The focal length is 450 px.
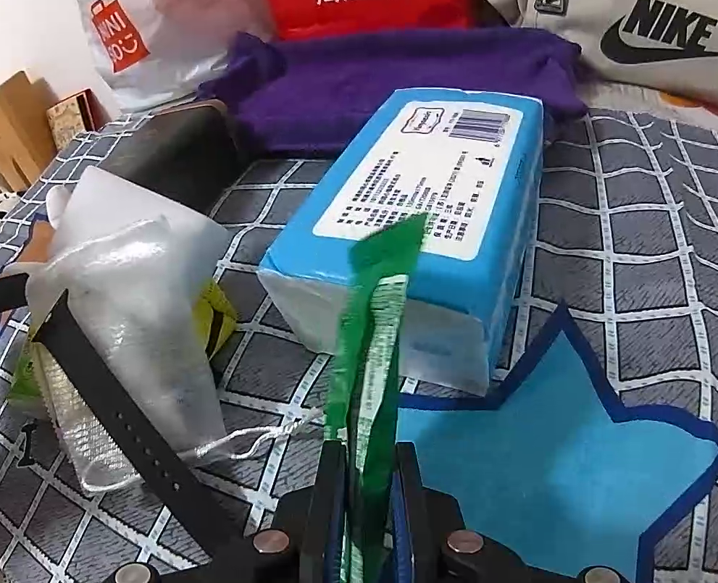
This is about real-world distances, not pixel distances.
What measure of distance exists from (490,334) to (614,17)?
367 mm

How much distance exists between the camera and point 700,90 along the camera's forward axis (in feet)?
1.000

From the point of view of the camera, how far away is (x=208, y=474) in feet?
0.565

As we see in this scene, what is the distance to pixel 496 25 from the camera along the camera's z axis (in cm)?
40.8

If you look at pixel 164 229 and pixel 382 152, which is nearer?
pixel 164 229

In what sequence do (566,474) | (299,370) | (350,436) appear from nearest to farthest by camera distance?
(350,436)
(566,474)
(299,370)

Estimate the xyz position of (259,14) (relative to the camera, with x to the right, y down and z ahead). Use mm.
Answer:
(-126, -355, 479)

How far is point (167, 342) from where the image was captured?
166 mm

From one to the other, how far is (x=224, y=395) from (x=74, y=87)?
95.1 centimetres

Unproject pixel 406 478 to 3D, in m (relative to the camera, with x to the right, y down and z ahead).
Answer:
(0.010, 0.041, 0.093)

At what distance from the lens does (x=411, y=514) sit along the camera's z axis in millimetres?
79

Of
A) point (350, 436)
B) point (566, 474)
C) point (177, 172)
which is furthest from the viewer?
point (177, 172)

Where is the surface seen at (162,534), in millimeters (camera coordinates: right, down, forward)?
(-85, 101, 157)

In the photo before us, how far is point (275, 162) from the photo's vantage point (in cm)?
33.3

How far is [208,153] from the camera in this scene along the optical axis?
0.299 m

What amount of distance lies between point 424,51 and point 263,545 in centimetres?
46.2

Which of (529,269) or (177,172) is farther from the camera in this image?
(177,172)

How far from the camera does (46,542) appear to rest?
6.20 inches

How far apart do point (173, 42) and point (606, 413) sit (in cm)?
54.5

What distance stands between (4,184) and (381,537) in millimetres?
1480

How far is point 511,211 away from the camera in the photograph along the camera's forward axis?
0.164m

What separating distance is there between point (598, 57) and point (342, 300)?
374 millimetres

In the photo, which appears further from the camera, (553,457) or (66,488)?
(66,488)
